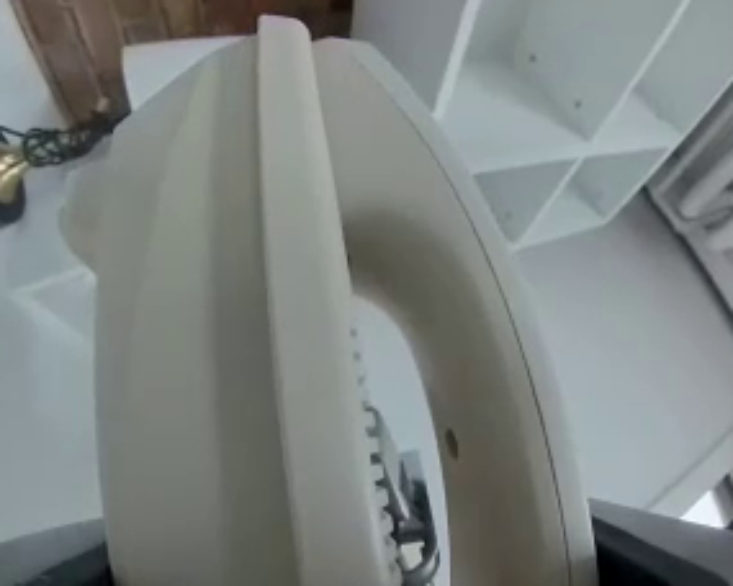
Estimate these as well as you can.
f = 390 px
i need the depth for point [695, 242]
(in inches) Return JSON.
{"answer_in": 53.2}

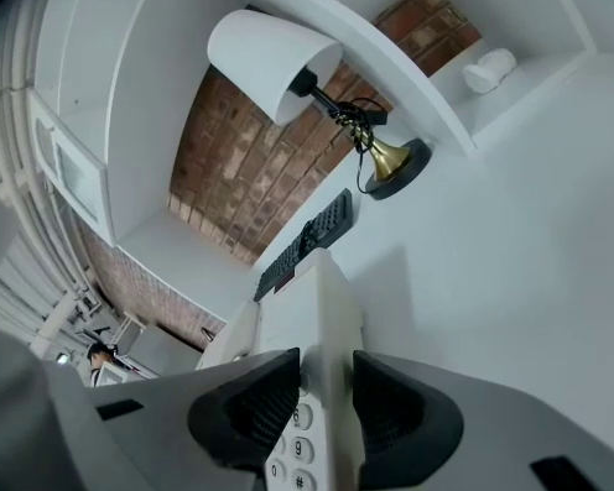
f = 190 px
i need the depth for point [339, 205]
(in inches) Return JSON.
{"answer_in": 14.6}

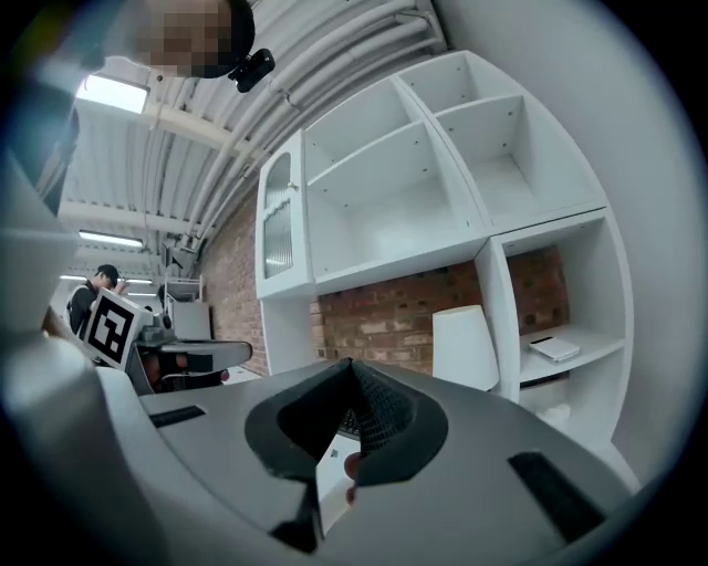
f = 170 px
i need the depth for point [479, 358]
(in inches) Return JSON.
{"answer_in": 10.7}

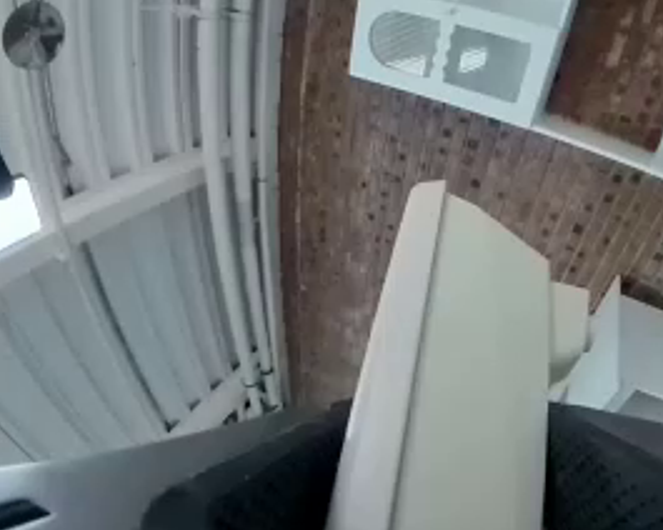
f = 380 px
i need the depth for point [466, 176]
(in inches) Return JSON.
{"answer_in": 60.1}

